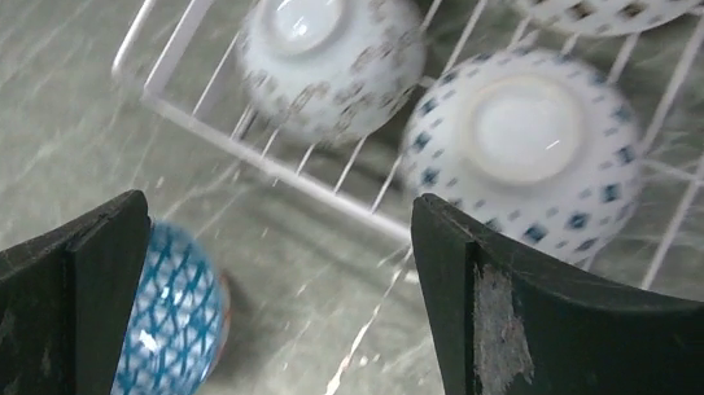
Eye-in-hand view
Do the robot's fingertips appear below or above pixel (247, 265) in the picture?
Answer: The robot's fingertips appear above pixel (247, 265) in the picture.
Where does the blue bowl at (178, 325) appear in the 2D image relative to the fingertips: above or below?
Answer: The blue bowl at (178, 325) appears below the fingertips in the 2D image.
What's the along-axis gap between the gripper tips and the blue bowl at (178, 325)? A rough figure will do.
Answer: That'd be 2 centimetres.
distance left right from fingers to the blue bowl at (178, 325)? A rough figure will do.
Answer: Close to 7 centimetres left.
